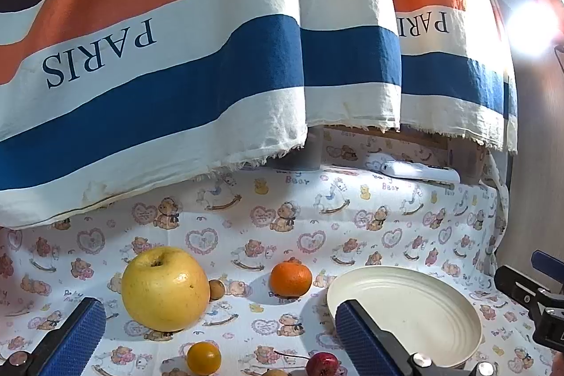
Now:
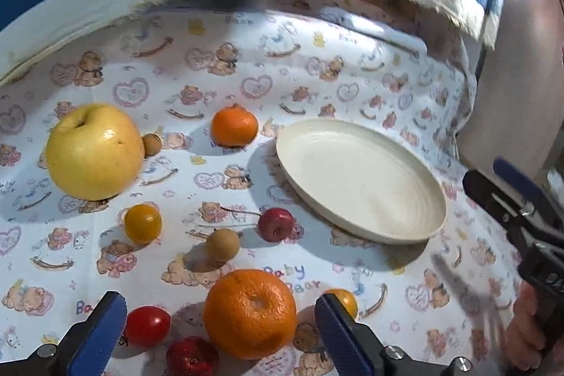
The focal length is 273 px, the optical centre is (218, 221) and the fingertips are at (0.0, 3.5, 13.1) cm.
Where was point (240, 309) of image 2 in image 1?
out of view
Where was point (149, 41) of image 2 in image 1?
[221, 196]
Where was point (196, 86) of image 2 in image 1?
[259, 241]
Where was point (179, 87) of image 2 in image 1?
[244, 240]
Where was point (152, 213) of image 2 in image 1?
[213, 351]
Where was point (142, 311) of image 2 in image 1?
out of view
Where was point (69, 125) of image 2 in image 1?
[146, 262]
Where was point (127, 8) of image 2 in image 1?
[206, 167]
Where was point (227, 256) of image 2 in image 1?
out of view
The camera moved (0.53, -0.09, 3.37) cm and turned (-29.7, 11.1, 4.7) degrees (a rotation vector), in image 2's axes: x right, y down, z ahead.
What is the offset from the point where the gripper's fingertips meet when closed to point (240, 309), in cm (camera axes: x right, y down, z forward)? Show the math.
Same point in image 1: out of view, so can't triangulate
Depth ≈ 12.4 cm
Right of the camera ≈ 1.0 cm
Down from the camera ≈ 4.2 cm
From the fingertips = (right, down, depth) − fingertips = (1.0, 4.2, 12.4) − (0.0, 3.5, 13.1) = (1.0, 0.7, -0.7) cm
Between the fingers? yes
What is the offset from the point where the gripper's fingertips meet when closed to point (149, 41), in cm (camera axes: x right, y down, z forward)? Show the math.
Same point in image 1: (221, 196)
Lens distortion: too large to triangulate
Depth ≈ 20.2 cm
Right of the camera ≈ -6.2 cm
Down from the camera ≈ -16.3 cm
From the fingertips = (right, down, depth) − fingertips = (-6.2, -16.3, 20.2) − (0.0, 3.5, 13.1) = (-6.2, -19.8, 7.1) cm
Between the fingers? no
